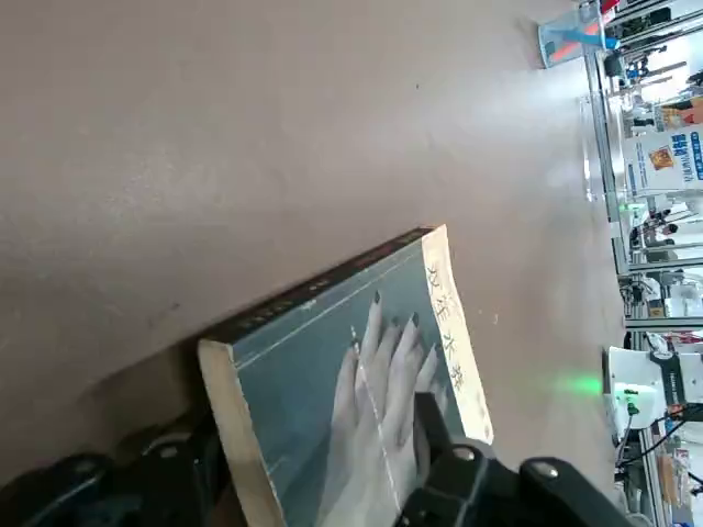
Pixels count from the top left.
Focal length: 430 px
- depth from camera for the book @ x=342, y=407
- Roughly 16.1 cm
- How far should the hand move laterally to line up with the book @ x=342, y=407?
- Right 0.4 cm
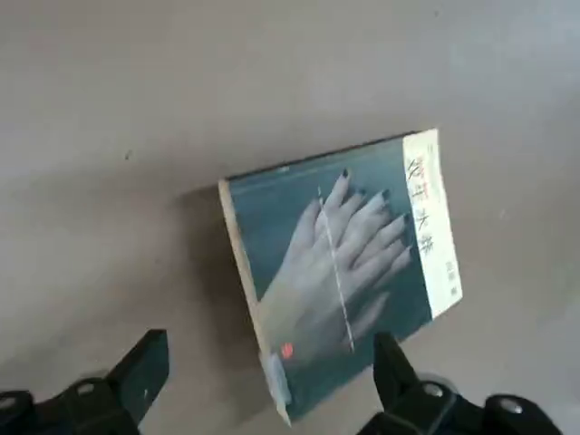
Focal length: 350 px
- depth from camera for the book @ x=340, y=267
- Roughly 25.3 cm
- How far should the hand move laterally to line up with the book @ x=340, y=267?
- Right 4.1 cm
